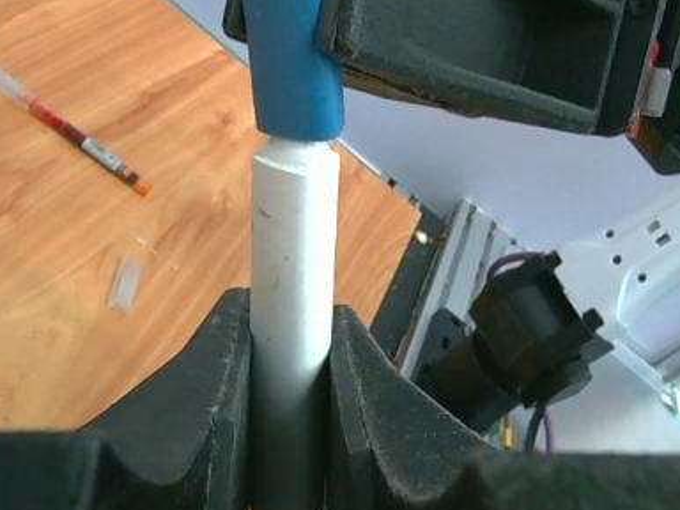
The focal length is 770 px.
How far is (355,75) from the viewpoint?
4.53 inches

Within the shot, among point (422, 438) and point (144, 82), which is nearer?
point (422, 438)

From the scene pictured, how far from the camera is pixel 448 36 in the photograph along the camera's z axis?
4.63 inches

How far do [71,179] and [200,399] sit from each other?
0.464 m

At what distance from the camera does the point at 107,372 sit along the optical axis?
1.448ft

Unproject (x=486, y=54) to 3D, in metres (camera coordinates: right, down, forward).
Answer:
(0.025, -0.035, 0.132)

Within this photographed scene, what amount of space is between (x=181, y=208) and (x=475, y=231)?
1.215 ft

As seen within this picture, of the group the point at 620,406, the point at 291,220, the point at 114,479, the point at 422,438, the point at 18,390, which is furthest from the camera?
the point at 620,406

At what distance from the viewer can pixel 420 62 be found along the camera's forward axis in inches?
4.31

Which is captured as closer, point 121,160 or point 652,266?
point 652,266

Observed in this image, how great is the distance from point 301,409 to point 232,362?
0.014m

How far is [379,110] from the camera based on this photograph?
0.841 metres

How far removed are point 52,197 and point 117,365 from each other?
5.07 inches

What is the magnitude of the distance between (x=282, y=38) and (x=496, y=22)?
0.171ft

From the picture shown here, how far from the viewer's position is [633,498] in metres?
0.035

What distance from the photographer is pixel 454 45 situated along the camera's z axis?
12.0 cm

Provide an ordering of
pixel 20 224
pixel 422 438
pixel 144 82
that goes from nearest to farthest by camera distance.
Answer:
pixel 422 438 < pixel 20 224 < pixel 144 82

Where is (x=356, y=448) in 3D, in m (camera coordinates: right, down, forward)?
(0.001, 0.019, 0.077)

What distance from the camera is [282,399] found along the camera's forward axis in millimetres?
111

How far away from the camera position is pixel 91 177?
1.740 ft

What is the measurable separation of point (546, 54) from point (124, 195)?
0.437m

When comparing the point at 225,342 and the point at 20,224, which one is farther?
the point at 20,224

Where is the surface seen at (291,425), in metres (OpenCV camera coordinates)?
(-0.007, 0.025, 0.112)
